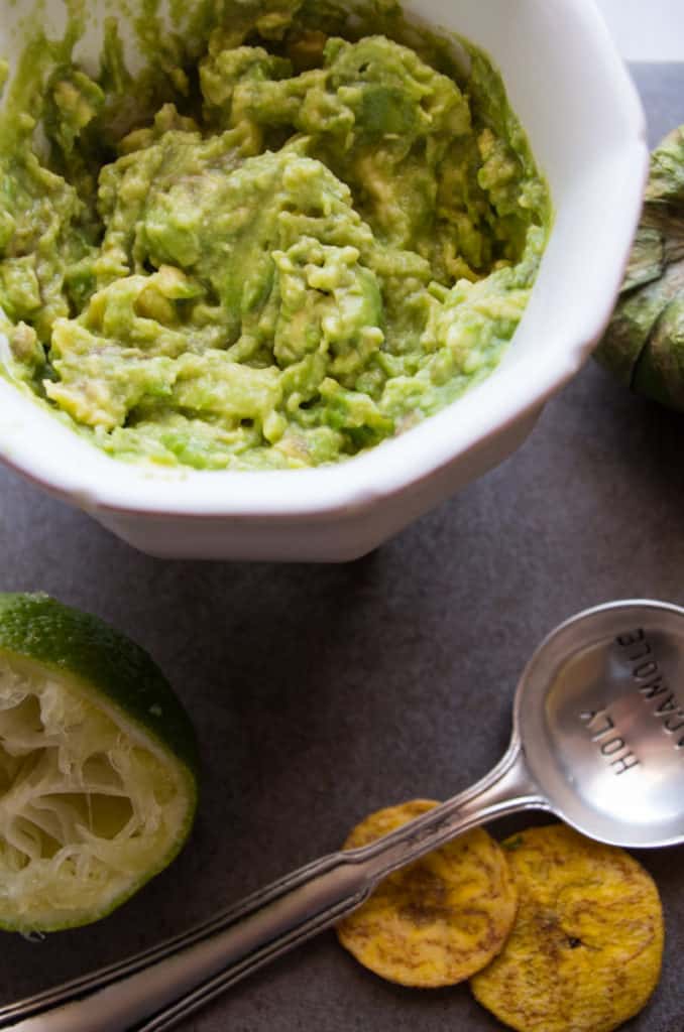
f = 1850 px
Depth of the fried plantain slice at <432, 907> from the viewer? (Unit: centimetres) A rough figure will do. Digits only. 30
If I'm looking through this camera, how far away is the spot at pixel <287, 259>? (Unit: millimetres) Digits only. 269
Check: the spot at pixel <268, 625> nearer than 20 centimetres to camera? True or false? False.
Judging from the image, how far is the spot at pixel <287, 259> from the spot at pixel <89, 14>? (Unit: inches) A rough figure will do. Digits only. 2
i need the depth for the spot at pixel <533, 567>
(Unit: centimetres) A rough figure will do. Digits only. 32
